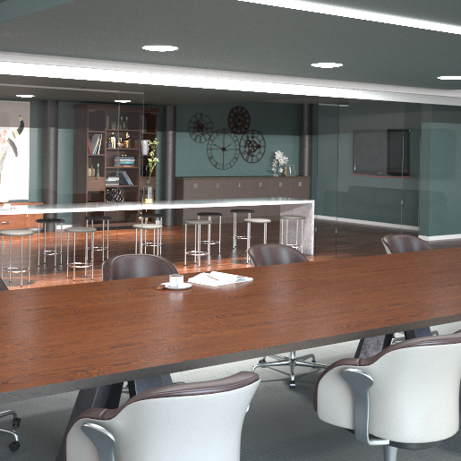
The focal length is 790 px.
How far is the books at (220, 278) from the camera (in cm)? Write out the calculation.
Opposite edges: (188, 278), (253, 278)
Real size ≈ 31.6 cm
Size in pixels = 253 - 188 = 65 px
Depth = focal length * real size / size in pixels = 790 * 31.6 / 65 = 384.1 cm
